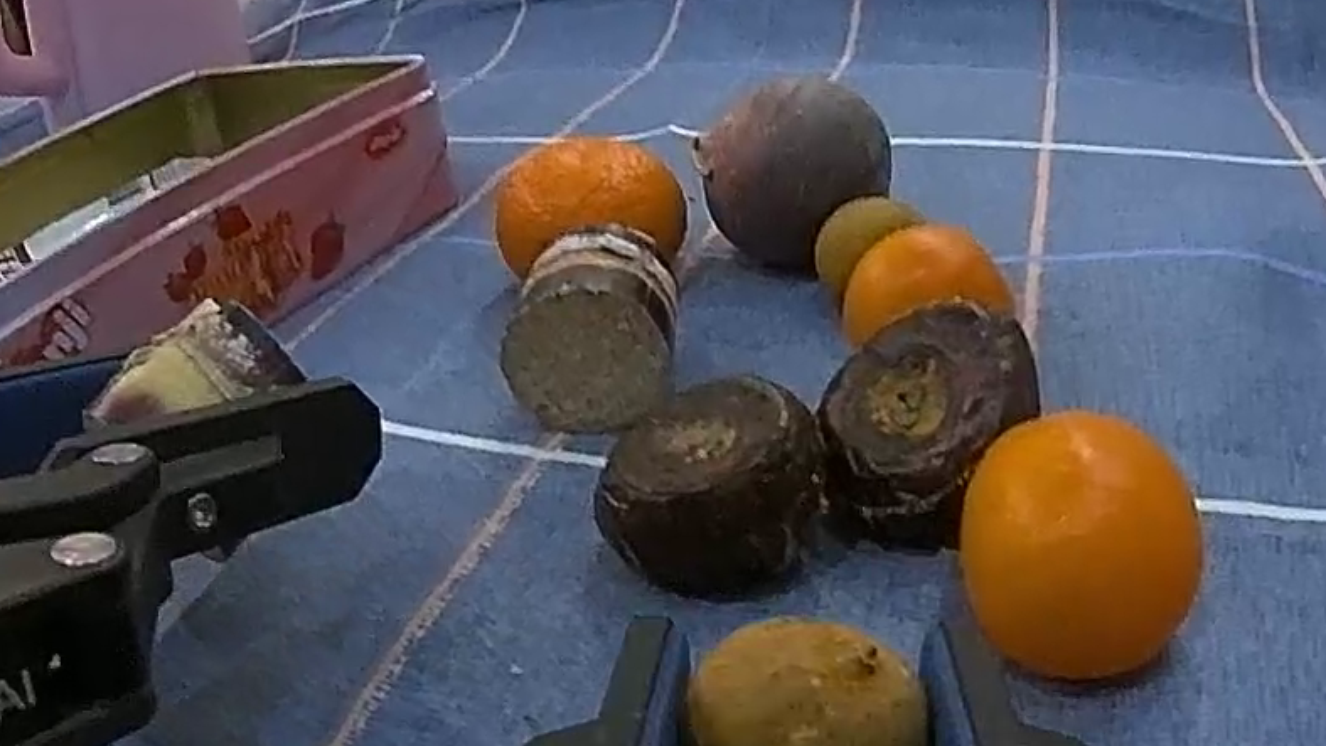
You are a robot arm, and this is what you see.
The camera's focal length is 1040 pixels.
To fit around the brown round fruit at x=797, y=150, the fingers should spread 5 cm.
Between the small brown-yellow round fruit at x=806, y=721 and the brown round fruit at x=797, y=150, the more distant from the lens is the brown round fruit.
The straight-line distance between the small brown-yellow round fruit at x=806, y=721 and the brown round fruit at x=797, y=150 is 16 cm.
